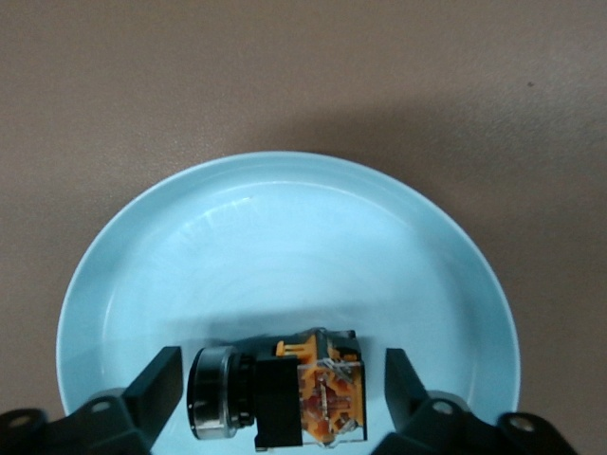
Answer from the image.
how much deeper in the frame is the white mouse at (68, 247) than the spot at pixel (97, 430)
This photo doesn't show any white mouse.
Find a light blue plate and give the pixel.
(285, 238)
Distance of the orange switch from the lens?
Roughly 13.7 cm from the viewpoint.
